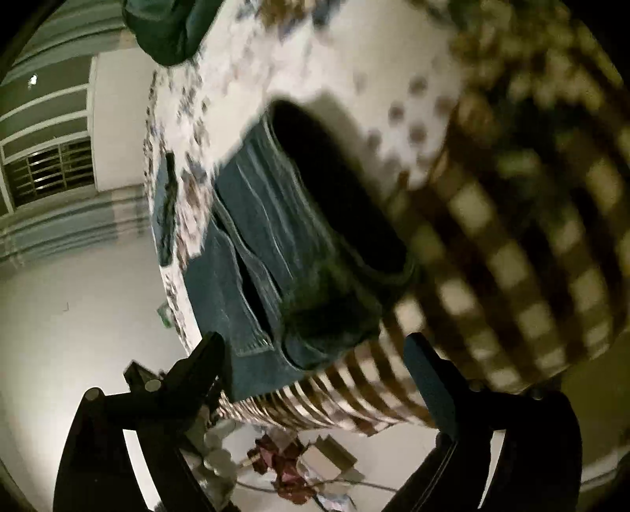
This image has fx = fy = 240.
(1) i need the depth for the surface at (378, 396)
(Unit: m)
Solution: 0.179 metres or so.
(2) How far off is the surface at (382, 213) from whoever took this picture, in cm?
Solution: Estimated at 14.7 centimetres.
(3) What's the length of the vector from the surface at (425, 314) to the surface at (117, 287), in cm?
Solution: About 321.5 centimetres.
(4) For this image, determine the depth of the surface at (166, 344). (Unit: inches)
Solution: Roughly 92.0 inches.
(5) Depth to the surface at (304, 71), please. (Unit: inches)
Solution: 6.5 inches from the camera.
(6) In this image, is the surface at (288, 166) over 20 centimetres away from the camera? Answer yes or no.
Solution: no
